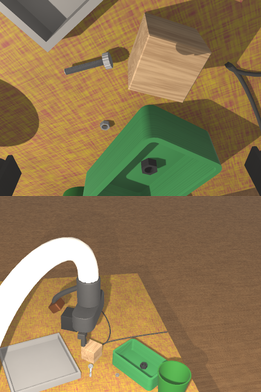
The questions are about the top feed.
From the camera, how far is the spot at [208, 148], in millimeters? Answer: I'd estimate 233 mm.
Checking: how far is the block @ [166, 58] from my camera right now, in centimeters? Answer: Close to 15 cm.
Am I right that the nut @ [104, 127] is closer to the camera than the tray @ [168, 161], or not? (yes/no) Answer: yes
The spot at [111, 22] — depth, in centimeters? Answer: Looks like 18 cm.
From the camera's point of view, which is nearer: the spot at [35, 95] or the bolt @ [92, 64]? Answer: Going with the bolt @ [92, 64].
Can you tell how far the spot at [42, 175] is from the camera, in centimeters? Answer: 31 cm.
